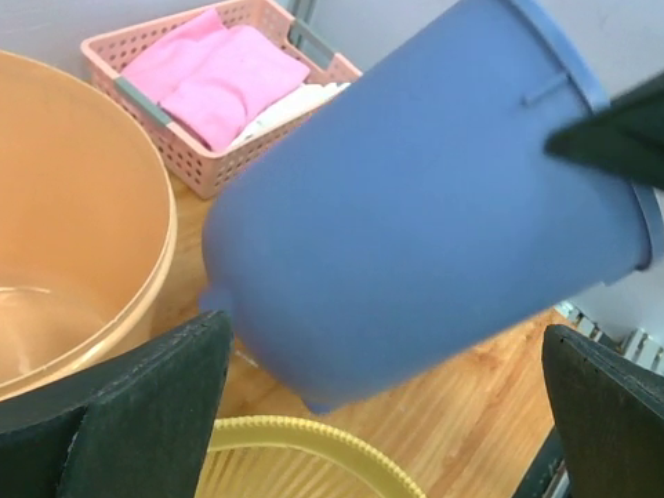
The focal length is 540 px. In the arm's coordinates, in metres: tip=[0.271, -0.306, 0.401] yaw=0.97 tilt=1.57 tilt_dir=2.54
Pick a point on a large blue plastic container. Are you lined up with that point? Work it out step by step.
Large blue plastic container: at (410, 225)
Where the gripper would land if lowered vertically: (290, 465)
Offset right in the picture ≈ 0.046 m
Offset up in the picture ≈ 0.135 m
Picture right, in the arm's axes = (cos(yaw), sin(yaw)) = (cos(0.97), sin(0.97)) = (0.565, 0.825)
Picture up, in the arm's axes = (-sin(yaw), cos(yaw)) = (-0.825, 0.565)
Move = offset right · picture right + offset up · picture up = 0.046 · (0.565, 0.825) + 0.135 · (-0.825, 0.565) = (-0.085, 0.114) m
Target = tip + move = (0.271, -0.306) + (-0.085, 0.114) = (0.186, -0.192) m
Distance to move = √((-0.085)² + 0.114²) = 0.142 m
Lined up (within 0.02 m)? 0.142 ≥ 0.02, so no
